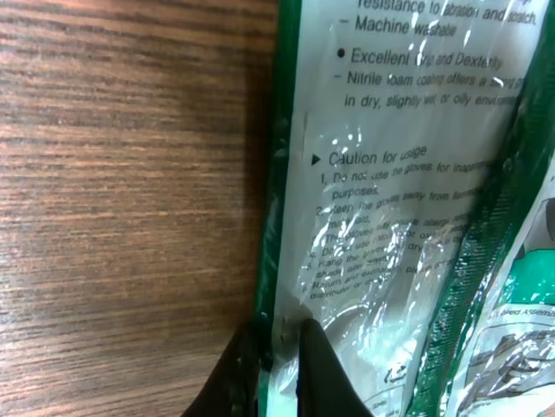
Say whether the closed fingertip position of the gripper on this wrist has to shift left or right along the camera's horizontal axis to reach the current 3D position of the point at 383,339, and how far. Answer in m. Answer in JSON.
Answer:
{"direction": "right", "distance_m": 0.030}

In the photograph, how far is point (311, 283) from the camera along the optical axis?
8.6cm

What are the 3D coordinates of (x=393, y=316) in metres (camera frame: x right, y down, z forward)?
(0.031, 0.029, 0.101)

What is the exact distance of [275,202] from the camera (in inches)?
3.07

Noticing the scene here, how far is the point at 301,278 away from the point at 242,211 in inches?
0.80

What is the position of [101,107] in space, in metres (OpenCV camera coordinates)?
(-0.030, -0.017, 0.063)

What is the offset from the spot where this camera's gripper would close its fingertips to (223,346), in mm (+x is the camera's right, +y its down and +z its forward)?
(-13, 2, 1)

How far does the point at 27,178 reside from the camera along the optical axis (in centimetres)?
6.4

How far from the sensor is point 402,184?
3.24 inches

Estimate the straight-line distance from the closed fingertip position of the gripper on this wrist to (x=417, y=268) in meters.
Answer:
0.041

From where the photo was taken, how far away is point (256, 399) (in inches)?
3.59

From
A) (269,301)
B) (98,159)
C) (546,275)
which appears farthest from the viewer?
(546,275)

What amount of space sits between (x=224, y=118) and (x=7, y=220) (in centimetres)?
4.3

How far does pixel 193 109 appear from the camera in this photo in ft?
0.225

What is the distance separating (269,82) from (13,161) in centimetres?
4.6

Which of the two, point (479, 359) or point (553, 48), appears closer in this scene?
point (553, 48)

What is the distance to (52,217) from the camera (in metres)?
0.068

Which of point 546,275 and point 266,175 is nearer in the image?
point 266,175

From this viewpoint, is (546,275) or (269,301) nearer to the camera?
(269,301)

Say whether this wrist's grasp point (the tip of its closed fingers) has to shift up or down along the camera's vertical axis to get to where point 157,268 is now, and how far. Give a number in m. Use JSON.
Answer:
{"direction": "up", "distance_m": 0.021}

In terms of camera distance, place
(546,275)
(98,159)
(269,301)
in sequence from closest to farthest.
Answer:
(98,159)
(269,301)
(546,275)

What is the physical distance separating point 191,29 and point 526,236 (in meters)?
0.098

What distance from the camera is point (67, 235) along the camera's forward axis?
71 mm

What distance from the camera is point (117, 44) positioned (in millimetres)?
60

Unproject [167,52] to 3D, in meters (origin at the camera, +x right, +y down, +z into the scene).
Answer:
(-0.019, -0.026, 0.063)

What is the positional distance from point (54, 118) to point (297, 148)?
42 mm
